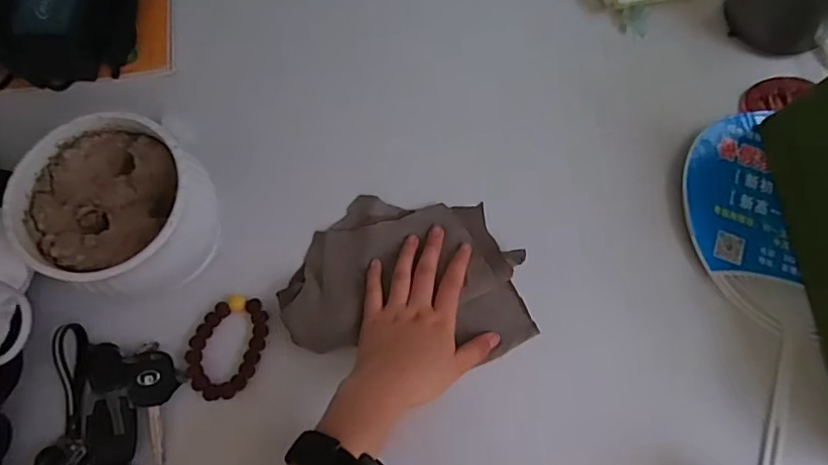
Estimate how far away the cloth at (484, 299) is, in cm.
48.7
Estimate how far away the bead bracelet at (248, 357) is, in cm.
48.0
